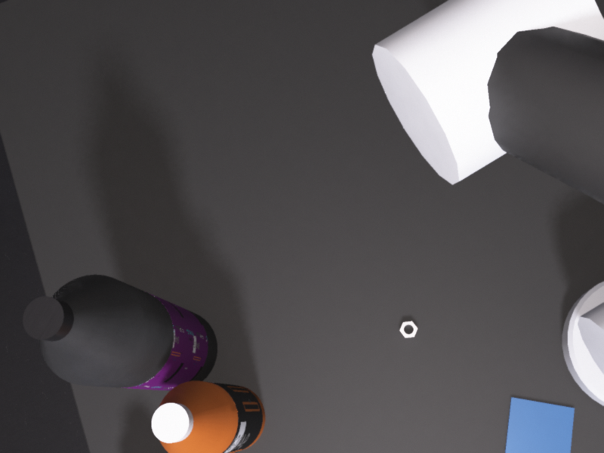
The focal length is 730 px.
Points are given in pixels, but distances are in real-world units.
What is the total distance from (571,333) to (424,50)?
40.7cm

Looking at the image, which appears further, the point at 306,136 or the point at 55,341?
the point at 306,136

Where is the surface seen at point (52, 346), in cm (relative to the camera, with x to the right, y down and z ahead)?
(-18.2, 8.8, 53.3)

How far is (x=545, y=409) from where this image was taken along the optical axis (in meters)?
0.73

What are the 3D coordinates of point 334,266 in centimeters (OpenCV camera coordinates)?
(3.5, 4.4, 80.3)

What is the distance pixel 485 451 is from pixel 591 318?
0.20 metres

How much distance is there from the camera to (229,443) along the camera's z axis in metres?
0.64

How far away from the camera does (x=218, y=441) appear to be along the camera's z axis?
2.026ft

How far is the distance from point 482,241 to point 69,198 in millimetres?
479

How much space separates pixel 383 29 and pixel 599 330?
43.5 centimetres

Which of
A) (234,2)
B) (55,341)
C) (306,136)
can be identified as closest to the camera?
(55,341)

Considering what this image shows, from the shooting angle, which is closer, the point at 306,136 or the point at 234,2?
the point at 306,136

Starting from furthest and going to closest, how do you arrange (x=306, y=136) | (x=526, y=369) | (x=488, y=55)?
(x=306, y=136) → (x=526, y=369) → (x=488, y=55)

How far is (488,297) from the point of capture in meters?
0.77

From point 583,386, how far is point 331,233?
301mm

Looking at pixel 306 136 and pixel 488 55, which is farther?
pixel 306 136

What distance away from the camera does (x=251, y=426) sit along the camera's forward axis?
70.6cm

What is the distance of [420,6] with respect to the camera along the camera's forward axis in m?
0.86

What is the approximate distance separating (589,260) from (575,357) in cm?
11.2

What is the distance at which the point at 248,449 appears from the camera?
769mm

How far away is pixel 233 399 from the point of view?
658 millimetres

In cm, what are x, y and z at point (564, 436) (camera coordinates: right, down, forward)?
(26.1, 20.8, 72.7)

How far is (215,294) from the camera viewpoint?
81.4 cm
